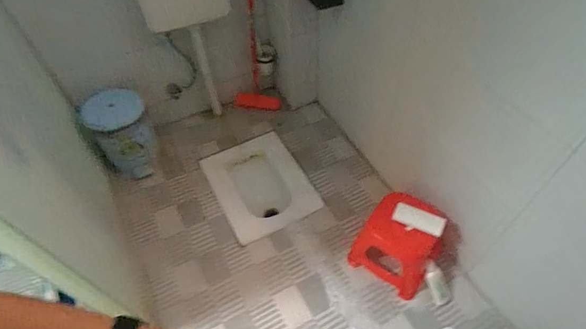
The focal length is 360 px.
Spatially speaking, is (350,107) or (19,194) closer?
(19,194)

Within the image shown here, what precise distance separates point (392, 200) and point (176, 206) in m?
0.981

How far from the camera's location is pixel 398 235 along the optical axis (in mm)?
1233

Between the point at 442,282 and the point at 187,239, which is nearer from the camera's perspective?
the point at 442,282

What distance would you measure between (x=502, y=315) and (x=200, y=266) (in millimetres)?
1179

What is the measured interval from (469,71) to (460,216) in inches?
21.62

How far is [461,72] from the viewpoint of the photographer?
1.213m

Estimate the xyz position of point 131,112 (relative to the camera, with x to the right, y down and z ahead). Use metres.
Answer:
(-0.708, -0.228, 1.636)

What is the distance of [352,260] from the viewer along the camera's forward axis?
1.394 meters

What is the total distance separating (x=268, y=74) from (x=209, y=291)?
3.874ft

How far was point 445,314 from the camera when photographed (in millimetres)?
1268

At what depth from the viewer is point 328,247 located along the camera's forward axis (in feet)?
4.799

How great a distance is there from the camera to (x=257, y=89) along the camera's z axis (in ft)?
6.955

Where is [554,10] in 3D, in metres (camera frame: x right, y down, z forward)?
(0.572, -0.337, 0.761)

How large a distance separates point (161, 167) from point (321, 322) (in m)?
1.058

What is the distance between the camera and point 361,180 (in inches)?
66.89

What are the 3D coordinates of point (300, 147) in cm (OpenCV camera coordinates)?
(4.6, -9.3, 197.1)

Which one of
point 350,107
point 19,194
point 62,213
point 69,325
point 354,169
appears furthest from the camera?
point 350,107

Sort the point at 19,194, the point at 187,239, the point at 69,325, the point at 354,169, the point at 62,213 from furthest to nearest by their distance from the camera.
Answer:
the point at 354,169, the point at 187,239, the point at 62,213, the point at 19,194, the point at 69,325

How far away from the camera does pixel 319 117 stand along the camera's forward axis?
2.018 meters

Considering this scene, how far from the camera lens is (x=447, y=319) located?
1266 mm

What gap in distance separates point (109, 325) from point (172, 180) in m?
1.491

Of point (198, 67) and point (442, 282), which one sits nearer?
point (442, 282)
